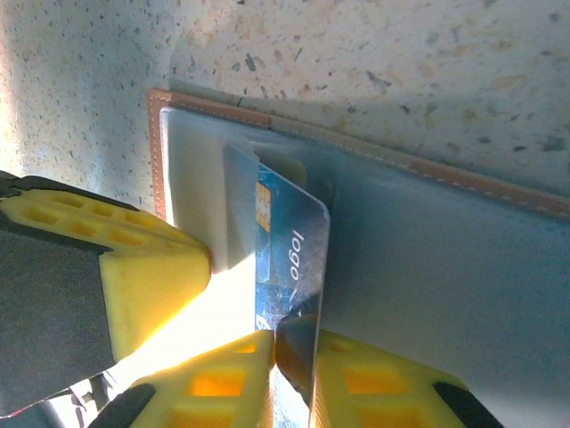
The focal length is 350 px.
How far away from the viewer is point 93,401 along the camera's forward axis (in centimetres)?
32.3

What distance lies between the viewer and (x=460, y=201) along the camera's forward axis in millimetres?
74

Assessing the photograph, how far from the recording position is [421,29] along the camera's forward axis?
0.071 meters

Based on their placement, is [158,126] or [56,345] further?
[158,126]

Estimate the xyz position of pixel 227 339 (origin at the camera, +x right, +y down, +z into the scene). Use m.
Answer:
(-0.025, 0.053, 0.150)

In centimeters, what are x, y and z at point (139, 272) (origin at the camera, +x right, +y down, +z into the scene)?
(-4.2, 1.6, 10.0)

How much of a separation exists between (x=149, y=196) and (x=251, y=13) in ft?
0.319

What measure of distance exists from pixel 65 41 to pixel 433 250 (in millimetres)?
190

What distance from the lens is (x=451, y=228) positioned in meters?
0.077

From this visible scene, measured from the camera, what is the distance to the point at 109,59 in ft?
0.485

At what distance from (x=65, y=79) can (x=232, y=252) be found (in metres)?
0.138

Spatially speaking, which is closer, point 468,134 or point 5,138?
point 468,134

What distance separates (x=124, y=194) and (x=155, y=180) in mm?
34

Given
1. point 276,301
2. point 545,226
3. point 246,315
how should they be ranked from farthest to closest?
point 246,315
point 276,301
point 545,226

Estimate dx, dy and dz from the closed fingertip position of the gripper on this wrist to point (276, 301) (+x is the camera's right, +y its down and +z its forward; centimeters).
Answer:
(-0.4, -1.2, 0.2)

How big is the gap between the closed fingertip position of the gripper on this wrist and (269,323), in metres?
0.010

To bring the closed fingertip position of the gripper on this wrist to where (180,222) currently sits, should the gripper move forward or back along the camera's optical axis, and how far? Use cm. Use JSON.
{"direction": "forward", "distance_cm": 5.4}

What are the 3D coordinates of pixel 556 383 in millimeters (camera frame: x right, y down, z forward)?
(54, 33, 70)

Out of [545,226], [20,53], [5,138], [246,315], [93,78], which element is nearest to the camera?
[545,226]

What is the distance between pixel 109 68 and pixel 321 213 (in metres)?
0.128

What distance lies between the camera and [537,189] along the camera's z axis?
6.7cm

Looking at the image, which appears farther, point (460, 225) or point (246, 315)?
point (246, 315)

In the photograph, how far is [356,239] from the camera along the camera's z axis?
0.303 ft

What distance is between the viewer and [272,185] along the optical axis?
8.9cm

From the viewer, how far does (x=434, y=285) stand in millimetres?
83

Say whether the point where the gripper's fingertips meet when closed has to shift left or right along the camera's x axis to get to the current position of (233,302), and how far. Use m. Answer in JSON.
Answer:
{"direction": "left", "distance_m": 0.022}

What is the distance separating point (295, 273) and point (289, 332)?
0.053 feet
